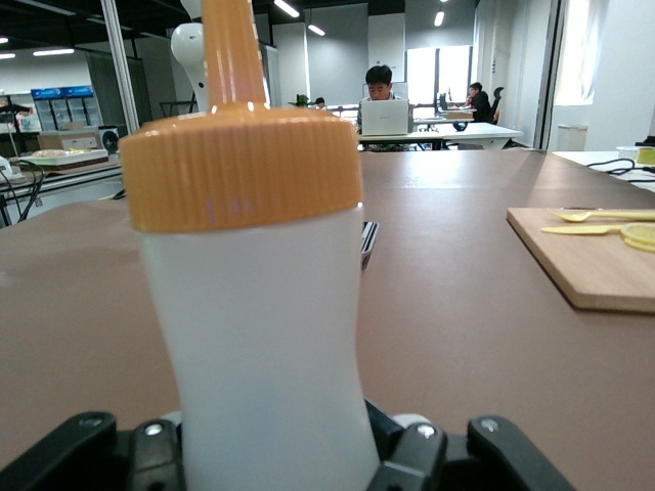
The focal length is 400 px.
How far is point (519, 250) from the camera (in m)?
0.516
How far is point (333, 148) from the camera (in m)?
0.088
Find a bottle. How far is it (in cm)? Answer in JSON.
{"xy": [244, 188], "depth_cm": 8.0}
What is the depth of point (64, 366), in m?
0.310
